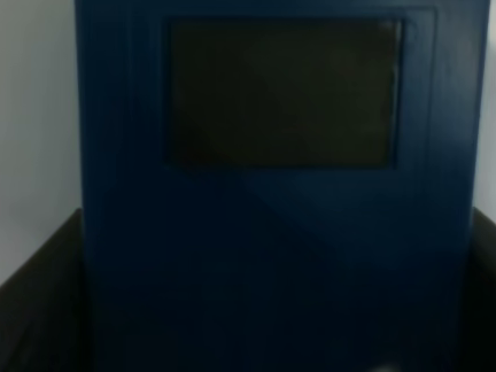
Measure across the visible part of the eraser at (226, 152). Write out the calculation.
True size ≈ 5.7 cm
Edges: (82, 152), (475, 152)
Size in the image = 475 - 82 = 393 px
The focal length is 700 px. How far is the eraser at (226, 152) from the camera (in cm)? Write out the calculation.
Distance = focal length × true size / size in the image = 700 × 5.7 / 393 = 10.2 cm
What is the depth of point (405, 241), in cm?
10.4
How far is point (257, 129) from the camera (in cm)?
10.1
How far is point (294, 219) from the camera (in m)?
0.103
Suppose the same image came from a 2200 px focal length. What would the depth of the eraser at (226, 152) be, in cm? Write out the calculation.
Distance = focal length × true size / size in the image = 2200 × 5.7 / 393 = 31.9 cm
